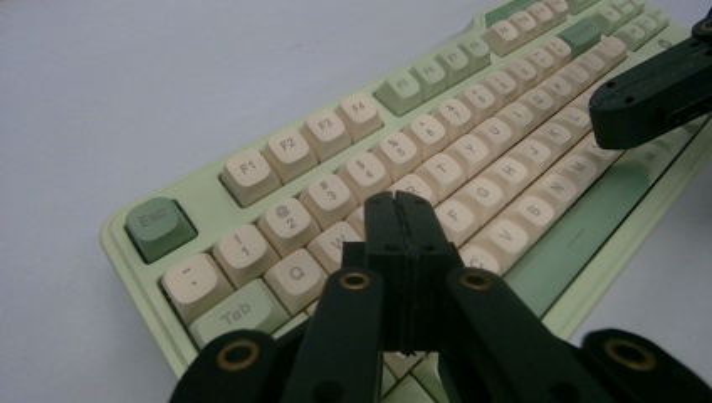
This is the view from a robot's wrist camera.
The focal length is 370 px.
distance the keyboard at x=471, y=158 and the spot at pixel x=183, y=54 about 20.3 cm
Give the depth of the spot at pixel x=422, y=173 relative to the camera. about 15.6 cm
Which is closer to where the photo was taken from, the spot at pixel x=183, y=54 or the spot at pixel x=679, y=328? the spot at pixel x=679, y=328
Find the real distance, not the image one, between the spot at pixel x=679, y=328 and the spot at pixel x=477, y=19. about 19.9 cm
Range to the keyboard at x=471, y=158? about 16.1 cm
How much extra depth does the spot at pixel x=116, y=106 have over the spot at pixel x=536, y=190? about 5.6 cm
Which sits closer to the camera, the spot at pixel x=477, y=19 or the spot at pixel x=477, y=251, in this frame? the spot at pixel x=477, y=251
